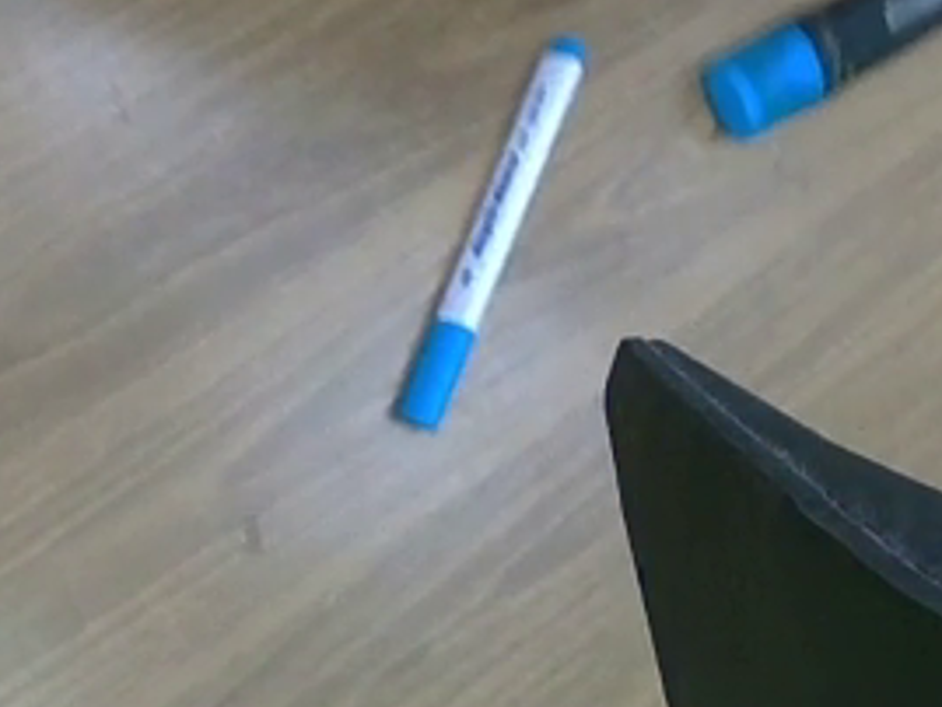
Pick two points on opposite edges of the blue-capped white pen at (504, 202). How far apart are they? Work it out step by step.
Real size ≈ 12.4 cm
Edge pixels: (414, 425), (572, 36)
Size in pixels = √((572 - 414)² + (425 - 36)²) = 420 px
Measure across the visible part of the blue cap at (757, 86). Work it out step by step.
Real size ≈ 3.8 cm
Edge pixels: (712, 109), (818, 56)
Size in pixels = √((818 - 712)² + (109 - 56)²) = 119 px
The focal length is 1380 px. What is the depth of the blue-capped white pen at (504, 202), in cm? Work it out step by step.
Depth = focal length · real size / size in pixels = 1380 · 12.4 / 420 = 40.7 cm
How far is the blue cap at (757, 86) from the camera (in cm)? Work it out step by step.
Depth = focal length · real size / size in pixels = 1380 · 3.8 / 119 = 44.1 cm
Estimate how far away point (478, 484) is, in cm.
39.3
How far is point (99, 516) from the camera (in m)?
0.358
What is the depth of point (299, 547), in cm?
37.5
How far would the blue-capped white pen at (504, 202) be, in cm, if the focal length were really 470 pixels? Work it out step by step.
Depth = focal length · real size / size in pixels = 470 · 12.4 / 420 = 13.9 cm
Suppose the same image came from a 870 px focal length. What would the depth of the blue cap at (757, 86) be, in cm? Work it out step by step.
Depth = focal length · real size / size in pixels = 870 · 3.8 / 119 = 27.8 cm
